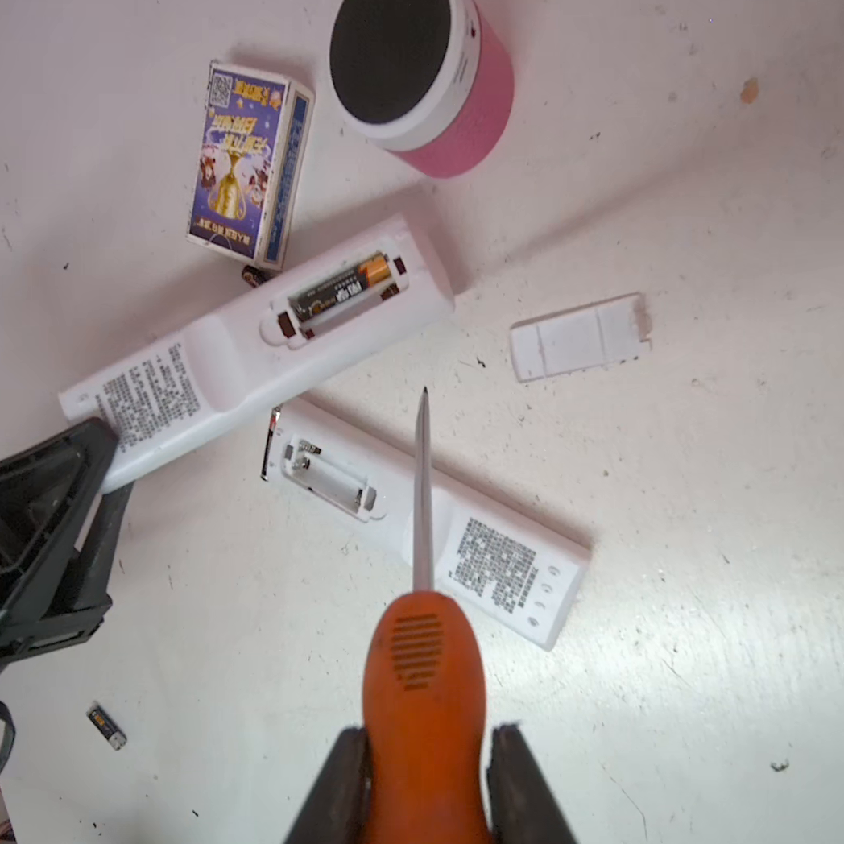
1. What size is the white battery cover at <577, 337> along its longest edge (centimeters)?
Probably 6.1 centimeters.
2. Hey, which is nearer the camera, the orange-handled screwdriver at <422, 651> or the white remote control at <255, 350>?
Closer: the orange-handled screwdriver
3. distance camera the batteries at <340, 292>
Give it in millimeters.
It's 237 millimeters away.
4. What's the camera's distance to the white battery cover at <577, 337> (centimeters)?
Estimated at 23.9 centimeters.
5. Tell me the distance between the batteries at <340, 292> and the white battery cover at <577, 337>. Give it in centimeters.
roughly 10.6 centimeters
